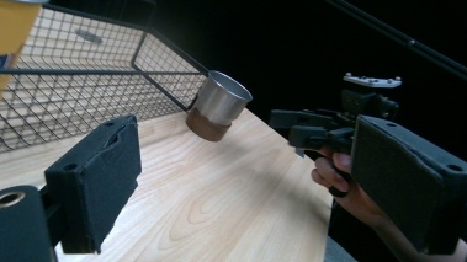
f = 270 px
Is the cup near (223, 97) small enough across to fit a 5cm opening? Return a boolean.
False
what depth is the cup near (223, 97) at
37.6cm
